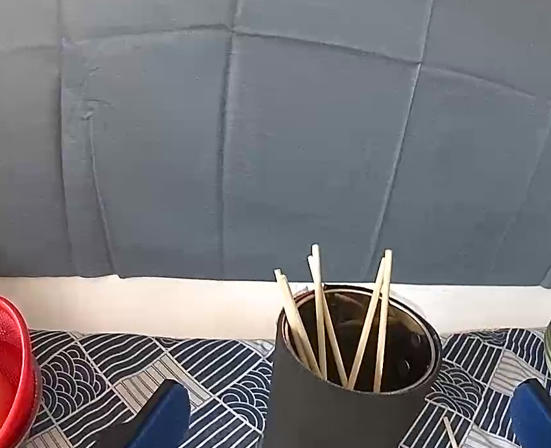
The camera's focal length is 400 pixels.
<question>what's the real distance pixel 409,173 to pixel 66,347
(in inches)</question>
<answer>Around 18 in.</answer>
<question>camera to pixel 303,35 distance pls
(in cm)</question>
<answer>Around 39 cm.</answer>
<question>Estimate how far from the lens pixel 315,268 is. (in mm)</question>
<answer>Around 273 mm.</answer>
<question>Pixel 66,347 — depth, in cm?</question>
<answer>Around 39 cm.</answer>
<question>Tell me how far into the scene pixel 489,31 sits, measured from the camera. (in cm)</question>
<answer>Around 39 cm.</answer>
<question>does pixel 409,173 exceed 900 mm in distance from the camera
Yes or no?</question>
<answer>No.</answer>
